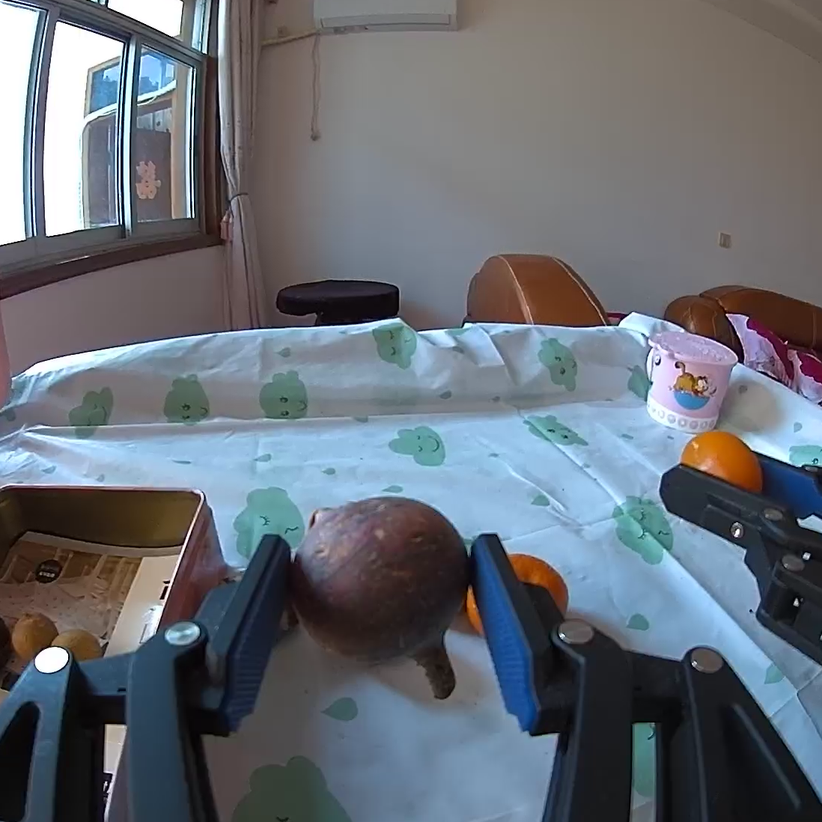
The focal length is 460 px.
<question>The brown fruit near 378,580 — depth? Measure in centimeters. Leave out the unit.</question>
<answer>10.1</answer>
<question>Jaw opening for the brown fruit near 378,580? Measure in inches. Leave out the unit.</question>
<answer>1.7</answer>
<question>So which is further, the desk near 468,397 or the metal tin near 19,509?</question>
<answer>desk</answer>
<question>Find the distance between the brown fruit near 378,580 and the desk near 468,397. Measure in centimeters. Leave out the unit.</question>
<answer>34.2</answer>
